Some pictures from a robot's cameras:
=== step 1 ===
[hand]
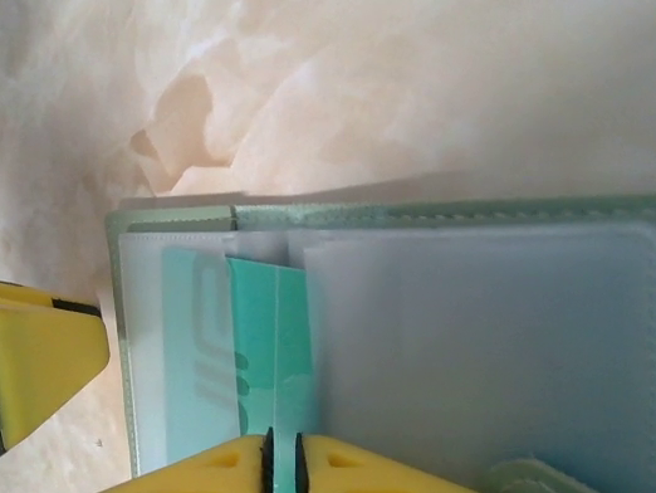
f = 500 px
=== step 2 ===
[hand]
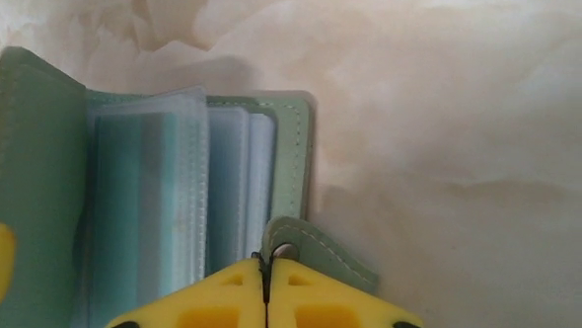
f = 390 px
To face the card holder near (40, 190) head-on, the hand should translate six centimetres to the left and two centimetres up.
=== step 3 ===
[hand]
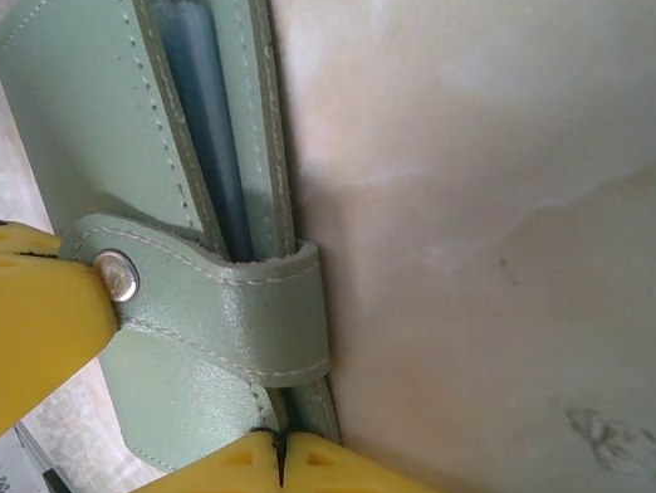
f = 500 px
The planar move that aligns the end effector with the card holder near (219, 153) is one centimetre to the left and six centimetres up.
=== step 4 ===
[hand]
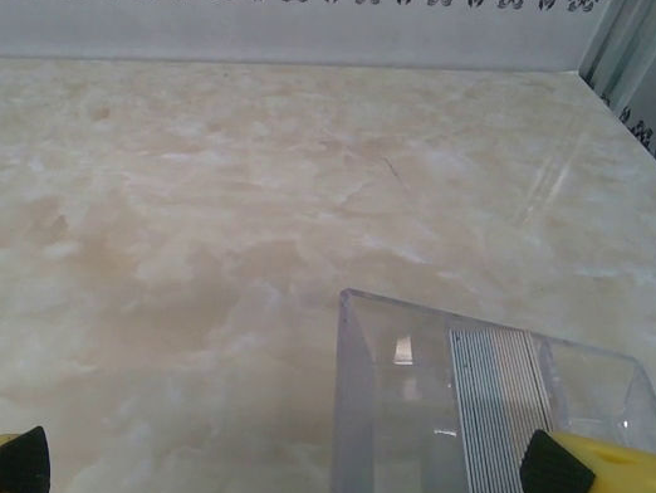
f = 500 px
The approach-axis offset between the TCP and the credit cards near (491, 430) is seven centimetres.
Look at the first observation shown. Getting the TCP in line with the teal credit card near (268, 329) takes zero centimetres to the left and two centimetres up.
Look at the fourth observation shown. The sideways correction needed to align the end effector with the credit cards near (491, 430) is eight centimetres to the right.
